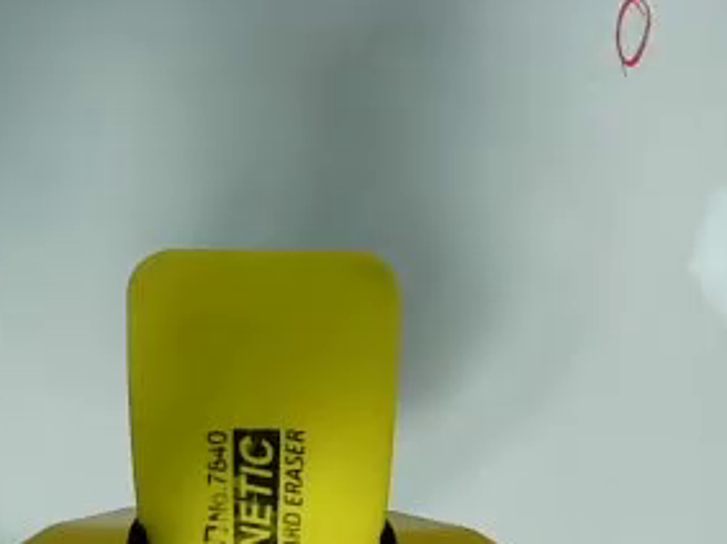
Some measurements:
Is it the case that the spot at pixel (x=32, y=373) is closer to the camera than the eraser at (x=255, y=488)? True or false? false
